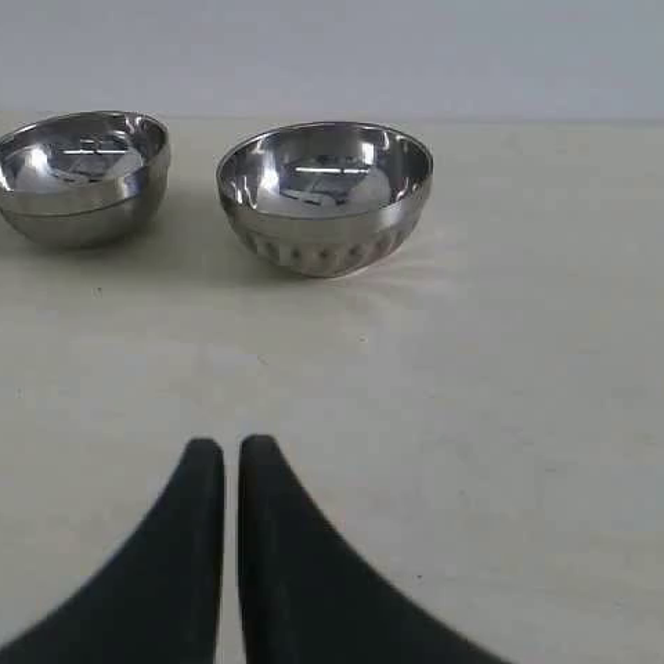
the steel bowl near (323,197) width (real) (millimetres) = 125
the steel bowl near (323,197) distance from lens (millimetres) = 470
